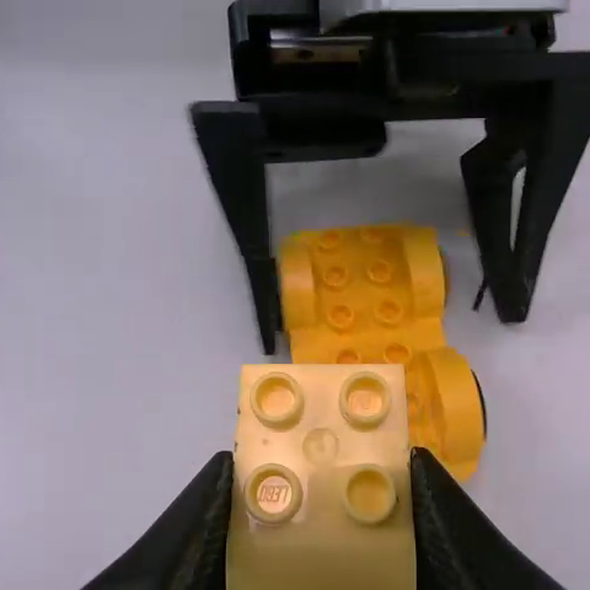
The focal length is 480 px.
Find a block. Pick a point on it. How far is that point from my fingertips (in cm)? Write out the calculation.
Where the fingertips would meet: pixel (324, 477), depth ≈ 9.5 cm
Block: pixel (321, 521), depth ≈ 8.2 cm
Forward = object depth - fingertip depth = 8.2 - 9.5 = -1.3 cm
Right of the fingertips ≈ -0.1 cm
Down from the fingertips ≈ 0.3 cm
Distance = √(forward² + right² + down²) = √((-1.3)² + (-0.1)² + 0.3²) = 1.3 cm
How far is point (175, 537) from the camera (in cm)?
6.2
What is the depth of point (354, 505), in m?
0.083
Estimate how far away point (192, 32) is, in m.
0.281
